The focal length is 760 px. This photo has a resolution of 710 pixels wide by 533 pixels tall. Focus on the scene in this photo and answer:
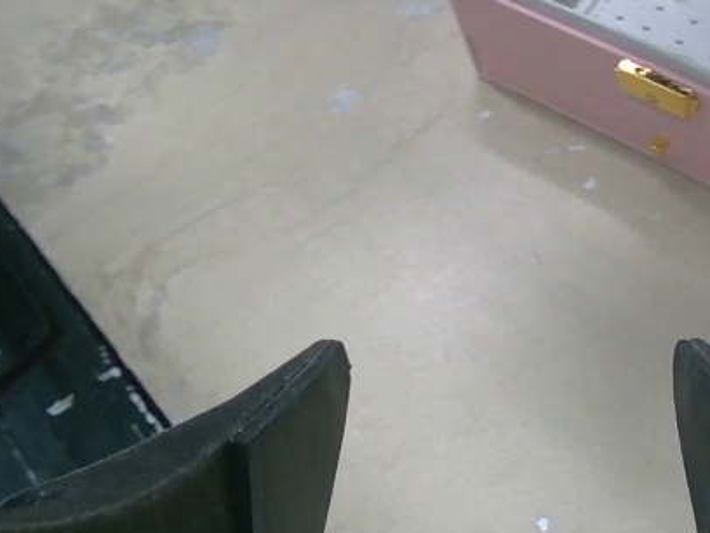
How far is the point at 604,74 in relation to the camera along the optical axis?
318 millimetres

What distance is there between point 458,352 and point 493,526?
81 mm

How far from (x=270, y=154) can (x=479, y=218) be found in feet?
0.425

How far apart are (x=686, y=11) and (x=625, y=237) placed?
0.107 meters

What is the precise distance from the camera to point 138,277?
17.36 inches

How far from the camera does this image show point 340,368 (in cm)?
14.6

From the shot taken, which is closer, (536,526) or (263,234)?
(536,526)

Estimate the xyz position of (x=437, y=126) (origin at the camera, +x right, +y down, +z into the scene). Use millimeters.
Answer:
(45, -76, 409)

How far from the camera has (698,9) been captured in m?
0.296

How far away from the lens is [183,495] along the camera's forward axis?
0.082 m

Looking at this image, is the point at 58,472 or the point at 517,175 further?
the point at 58,472

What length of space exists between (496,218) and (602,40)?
0.106 meters

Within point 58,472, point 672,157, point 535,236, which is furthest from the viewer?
point 58,472

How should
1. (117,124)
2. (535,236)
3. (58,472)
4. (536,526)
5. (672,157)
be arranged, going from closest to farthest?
(536,526) < (672,157) < (535,236) < (58,472) < (117,124)

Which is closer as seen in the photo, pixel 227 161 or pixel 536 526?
pixel 536 526

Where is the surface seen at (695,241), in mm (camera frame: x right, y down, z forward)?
(160, -12, 334)

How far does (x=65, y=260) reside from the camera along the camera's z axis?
46.3 centimetres

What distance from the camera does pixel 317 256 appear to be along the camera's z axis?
405mm

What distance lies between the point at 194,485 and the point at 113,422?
1.124ft

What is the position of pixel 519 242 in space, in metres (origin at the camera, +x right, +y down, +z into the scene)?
(0.081, -0.012, 0.367)

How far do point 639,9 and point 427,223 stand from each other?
14.7cm

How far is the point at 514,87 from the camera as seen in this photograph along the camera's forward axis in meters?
0.393

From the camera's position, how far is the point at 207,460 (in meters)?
0.091
